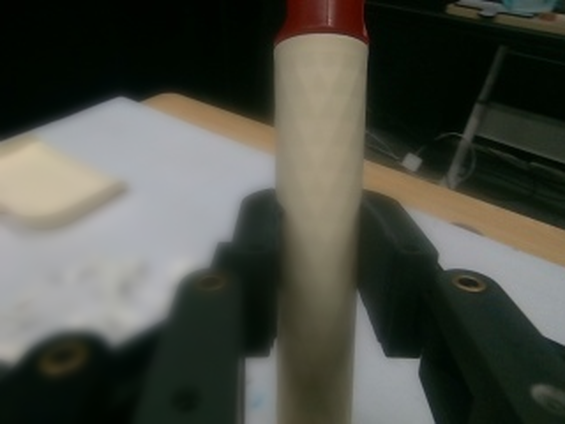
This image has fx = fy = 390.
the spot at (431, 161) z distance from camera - 6 feet
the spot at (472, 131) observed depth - 5 feet
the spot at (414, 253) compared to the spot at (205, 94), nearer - The spot at (414, 253)
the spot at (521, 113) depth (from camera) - 5 feet
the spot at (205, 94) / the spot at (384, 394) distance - 5 feet
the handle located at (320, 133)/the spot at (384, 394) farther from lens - The spot at (384, 394)
